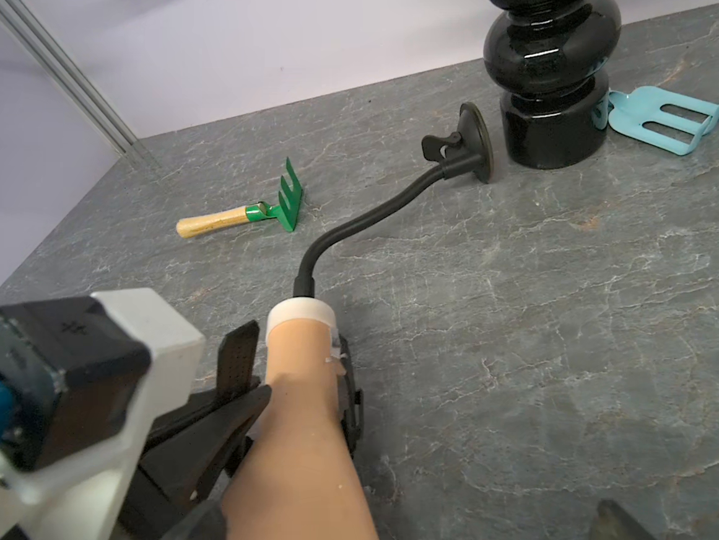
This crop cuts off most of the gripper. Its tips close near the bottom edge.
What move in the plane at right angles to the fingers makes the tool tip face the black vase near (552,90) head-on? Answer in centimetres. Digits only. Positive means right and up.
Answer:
11.2, 7.4
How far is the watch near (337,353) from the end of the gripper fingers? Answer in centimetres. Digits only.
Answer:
18.4
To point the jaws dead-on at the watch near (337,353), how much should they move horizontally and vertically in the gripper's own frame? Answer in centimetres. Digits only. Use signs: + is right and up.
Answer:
-4.5, -6.8
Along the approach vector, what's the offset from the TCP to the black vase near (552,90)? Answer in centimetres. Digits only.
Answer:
29.1
